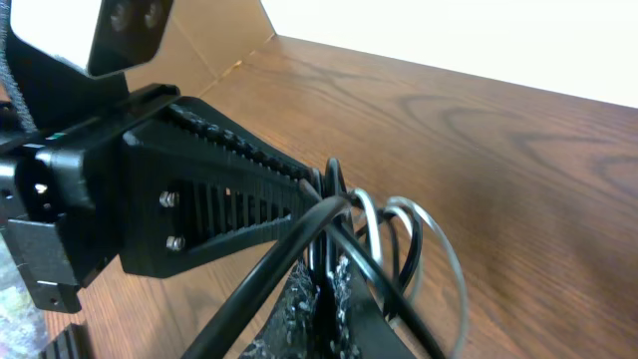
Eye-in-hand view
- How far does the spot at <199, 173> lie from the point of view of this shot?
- about 0.117 meters
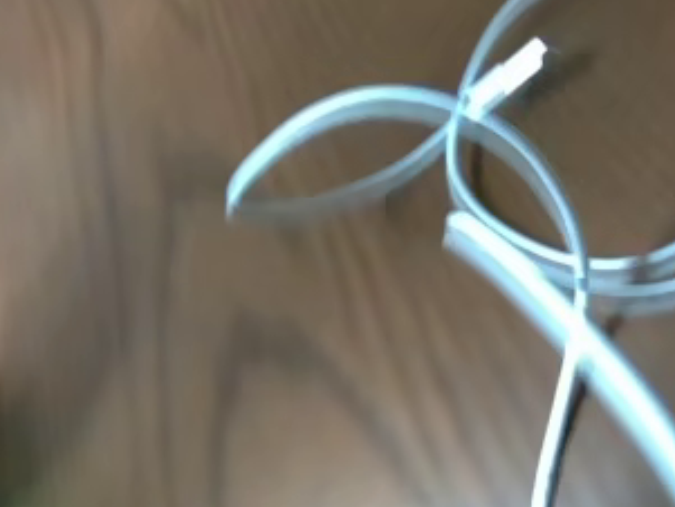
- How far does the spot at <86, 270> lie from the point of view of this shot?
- about 0.310 meters
